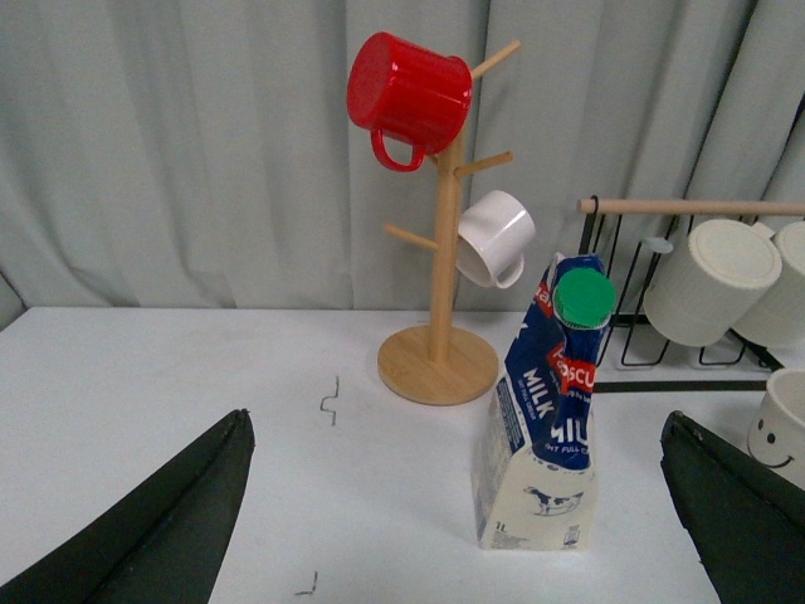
For alignment with the white cup seen at (496, 229), what lateral step should the arm take? Answer in inches.
Right 3.0 in.

gripper to the green cap seen at (585, 292): go left or go right?
Right.

Depth to the white cup seen at (496, 229), please. Answer in inches.
18.0 in.

What is the remaining forward travel for the fingers to reach the green cap seen at (585, 292)? Answer in inches.
6.0 in.

Quick one: depth of the wooden mug tree seen at (434, 364)? Answer in inches.
20.3 in.

